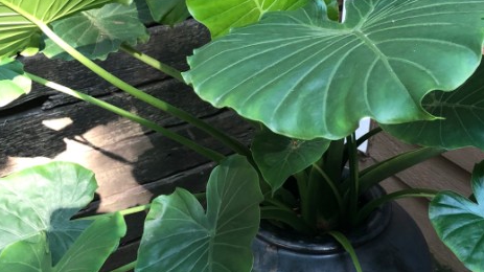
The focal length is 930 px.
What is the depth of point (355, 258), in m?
1.485
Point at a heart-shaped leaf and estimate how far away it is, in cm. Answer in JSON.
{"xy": [359, 52], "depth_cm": 115.6}
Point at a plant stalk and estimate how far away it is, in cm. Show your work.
Location: (144, 95)
Edges: (38, 24), (247, 152)
Span in the image = √((247 - 38)² + (152 - 24)²) = 245 px
Actual span ≈ 42.9 cm
Depth = focal length × actual span / span in the image = 930 × 42.9 / 245 = 162.8 cm
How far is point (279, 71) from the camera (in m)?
1.163
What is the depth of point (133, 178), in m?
2.362
